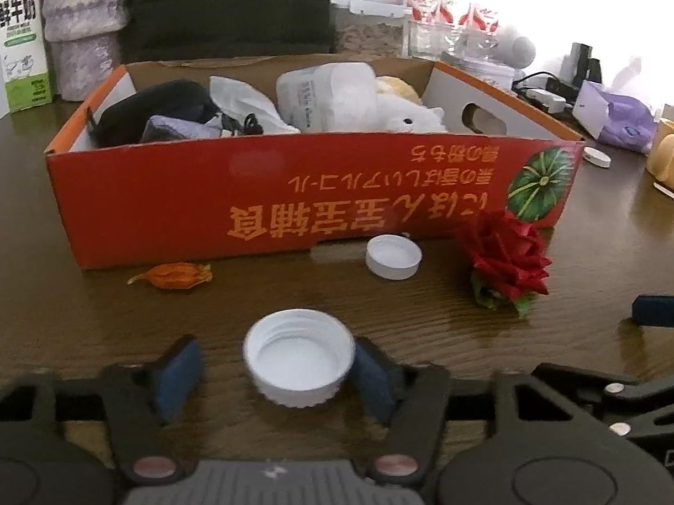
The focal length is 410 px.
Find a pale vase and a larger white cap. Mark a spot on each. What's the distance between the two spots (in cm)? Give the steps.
Pale vase: at (84, 14), depth ≈ 43.6 cm
Larger white cap: at (297, 359), depth ≈ 15.0 cm
Difference across the image ≈ 43.1 cm
Depth difference = 43.6 - 15.0 = 28.6 cm
Straight-line distance = √(difference across the image² + depth difference²) = √(43.1² + 28.6²) = 51.7 cm
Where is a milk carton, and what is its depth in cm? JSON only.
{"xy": [24, 41], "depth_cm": 46.1}
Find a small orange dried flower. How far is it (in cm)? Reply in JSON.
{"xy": [173, 274], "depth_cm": 19.9}
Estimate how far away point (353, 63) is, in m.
0.283
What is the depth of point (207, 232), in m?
0.210
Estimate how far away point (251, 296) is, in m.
0.202
